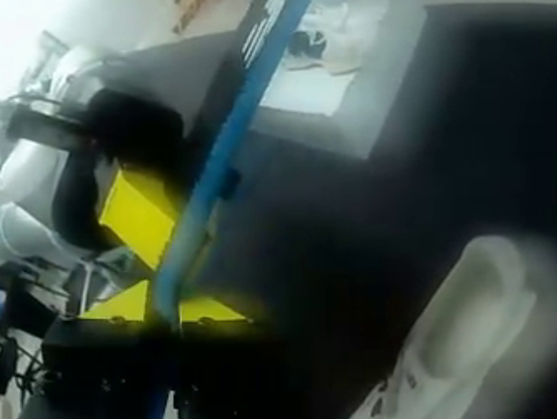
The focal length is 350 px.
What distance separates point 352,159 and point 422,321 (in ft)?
0.953

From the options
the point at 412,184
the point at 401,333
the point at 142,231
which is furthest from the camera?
the point at 412,184

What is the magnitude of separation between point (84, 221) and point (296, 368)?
320mm

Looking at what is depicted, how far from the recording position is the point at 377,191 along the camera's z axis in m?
0.455

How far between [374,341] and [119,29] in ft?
15.094

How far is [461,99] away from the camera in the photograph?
41.2 centimetres

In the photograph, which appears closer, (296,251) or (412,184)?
(412,184)

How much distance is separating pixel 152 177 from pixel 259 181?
49.0 centimetres

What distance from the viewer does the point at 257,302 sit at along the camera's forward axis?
0.501m

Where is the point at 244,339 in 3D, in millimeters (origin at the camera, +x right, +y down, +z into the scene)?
(-7, 32, 84)

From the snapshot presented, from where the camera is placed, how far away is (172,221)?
0.373ft

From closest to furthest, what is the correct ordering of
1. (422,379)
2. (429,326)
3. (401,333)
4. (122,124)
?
1. (122,124)
2. (422,379)
3. (429,326)
4. (401,333)

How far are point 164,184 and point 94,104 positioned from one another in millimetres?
75

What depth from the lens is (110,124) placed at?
6.70 inches

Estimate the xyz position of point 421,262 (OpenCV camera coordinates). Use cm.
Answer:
(16.5, 6.3, 37.4)

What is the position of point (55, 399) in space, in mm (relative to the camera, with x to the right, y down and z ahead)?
(-43, 44, 58)

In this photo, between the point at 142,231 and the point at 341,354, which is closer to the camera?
the point at 142,231

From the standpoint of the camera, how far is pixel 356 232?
0.452 m

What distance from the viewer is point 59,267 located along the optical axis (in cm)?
184.1

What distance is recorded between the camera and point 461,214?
0.362m

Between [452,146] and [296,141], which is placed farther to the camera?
[296,141]

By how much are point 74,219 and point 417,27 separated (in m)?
0.549

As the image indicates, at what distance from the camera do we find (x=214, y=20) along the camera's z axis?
3.709 meters
